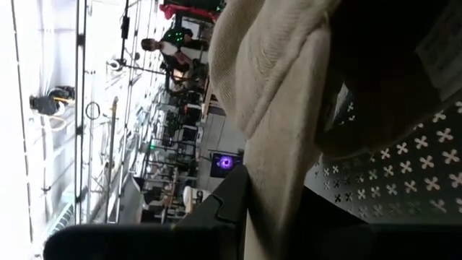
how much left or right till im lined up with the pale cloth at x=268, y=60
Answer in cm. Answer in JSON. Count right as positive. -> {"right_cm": 0.2}
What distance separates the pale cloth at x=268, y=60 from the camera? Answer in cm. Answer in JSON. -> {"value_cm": 8.1}
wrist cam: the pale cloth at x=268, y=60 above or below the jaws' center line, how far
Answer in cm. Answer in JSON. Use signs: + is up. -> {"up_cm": 5.1}
